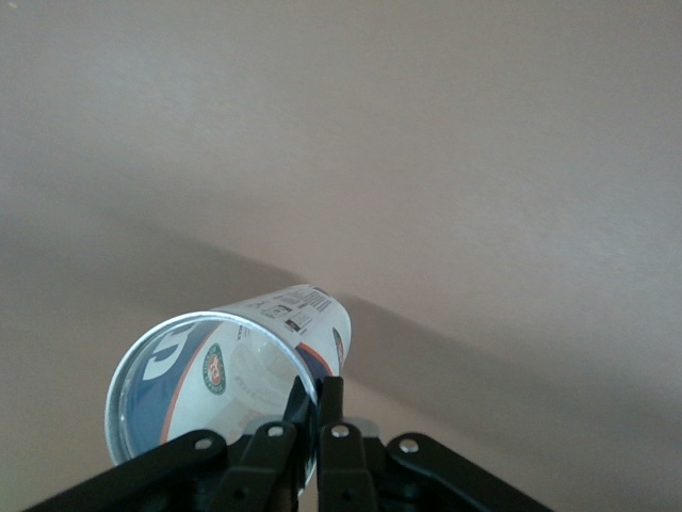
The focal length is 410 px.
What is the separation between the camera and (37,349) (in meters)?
0.42

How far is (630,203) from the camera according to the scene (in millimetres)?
356

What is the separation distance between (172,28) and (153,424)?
360 millimetres

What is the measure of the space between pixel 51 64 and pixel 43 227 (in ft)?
0.51

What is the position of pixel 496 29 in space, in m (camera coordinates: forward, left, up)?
(0.351, -0.130, 0.198)

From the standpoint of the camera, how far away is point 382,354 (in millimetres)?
388

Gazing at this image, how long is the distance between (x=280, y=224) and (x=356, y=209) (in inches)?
2.82

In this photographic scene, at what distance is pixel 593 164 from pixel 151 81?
15.94 inches

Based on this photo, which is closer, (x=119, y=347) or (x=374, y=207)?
(x=374, y=207)

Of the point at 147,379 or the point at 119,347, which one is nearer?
the point at 147,379

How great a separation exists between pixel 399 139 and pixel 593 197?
0.18m

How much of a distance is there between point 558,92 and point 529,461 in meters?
0.34

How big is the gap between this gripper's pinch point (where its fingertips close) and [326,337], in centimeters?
3.8

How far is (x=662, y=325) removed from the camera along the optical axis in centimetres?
36.4

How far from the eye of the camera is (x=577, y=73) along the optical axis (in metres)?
0.35

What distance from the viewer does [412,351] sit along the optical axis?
38.6 cm

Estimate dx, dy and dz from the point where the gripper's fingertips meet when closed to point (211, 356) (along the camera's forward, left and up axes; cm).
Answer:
(3.2, 5.3, 1.6)

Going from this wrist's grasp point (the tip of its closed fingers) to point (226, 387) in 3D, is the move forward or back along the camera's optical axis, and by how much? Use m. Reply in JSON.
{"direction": "forward", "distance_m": 0.032}

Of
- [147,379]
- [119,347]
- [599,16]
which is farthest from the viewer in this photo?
[119,347]

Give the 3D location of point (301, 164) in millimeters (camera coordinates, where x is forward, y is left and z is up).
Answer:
(378, 40, 87)

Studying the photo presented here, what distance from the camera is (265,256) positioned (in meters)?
0.39

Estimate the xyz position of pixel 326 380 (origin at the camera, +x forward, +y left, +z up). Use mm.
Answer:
(157, 7, -45)

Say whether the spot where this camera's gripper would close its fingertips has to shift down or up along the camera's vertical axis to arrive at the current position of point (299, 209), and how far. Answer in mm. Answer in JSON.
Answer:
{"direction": "up", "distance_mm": 109}

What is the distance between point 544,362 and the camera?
14.82 inches

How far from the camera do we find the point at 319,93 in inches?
14.56

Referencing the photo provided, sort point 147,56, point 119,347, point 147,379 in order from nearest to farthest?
point 147,379 < point 147,56 < point 119,347
